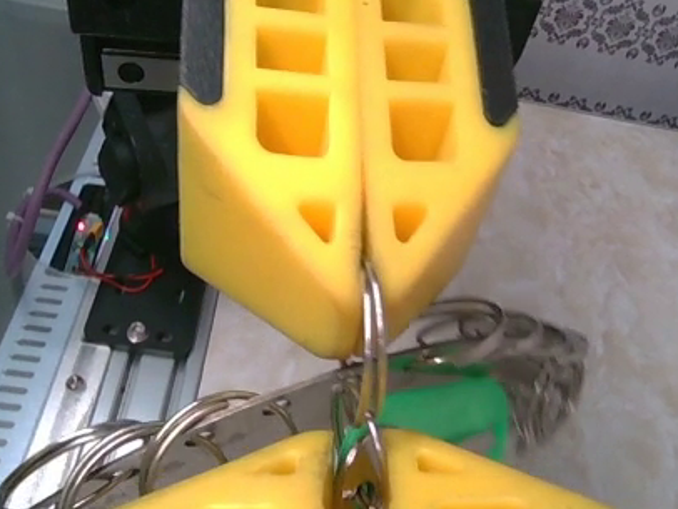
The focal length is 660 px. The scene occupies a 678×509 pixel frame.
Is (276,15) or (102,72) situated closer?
(276,15)

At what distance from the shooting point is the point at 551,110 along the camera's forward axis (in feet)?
2.252

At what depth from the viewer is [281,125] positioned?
3.68 inches

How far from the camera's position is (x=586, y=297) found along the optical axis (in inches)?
21.27

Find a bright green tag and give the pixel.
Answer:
(443, 411)

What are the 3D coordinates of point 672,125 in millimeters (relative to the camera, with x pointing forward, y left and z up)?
(789, -412, 159)

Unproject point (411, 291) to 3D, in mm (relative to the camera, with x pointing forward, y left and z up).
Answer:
(87, -10, -5)

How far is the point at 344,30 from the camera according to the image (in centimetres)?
9.5

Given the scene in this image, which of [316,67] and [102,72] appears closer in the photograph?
[316,67]

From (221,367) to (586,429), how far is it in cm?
26.0

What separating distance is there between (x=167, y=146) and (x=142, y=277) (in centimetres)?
12.4

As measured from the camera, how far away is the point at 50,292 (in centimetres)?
45.8

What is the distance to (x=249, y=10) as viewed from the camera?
9.3cm

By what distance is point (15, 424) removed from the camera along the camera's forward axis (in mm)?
402

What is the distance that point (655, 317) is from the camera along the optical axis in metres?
0.540

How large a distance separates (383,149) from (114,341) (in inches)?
15.23

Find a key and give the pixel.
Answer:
(359,506)

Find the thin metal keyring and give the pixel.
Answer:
(373,296)

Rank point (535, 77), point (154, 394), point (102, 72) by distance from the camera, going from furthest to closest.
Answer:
point (535, 77) > point (154, 394) > point (102, 72)

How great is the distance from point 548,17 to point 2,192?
1.813 feet
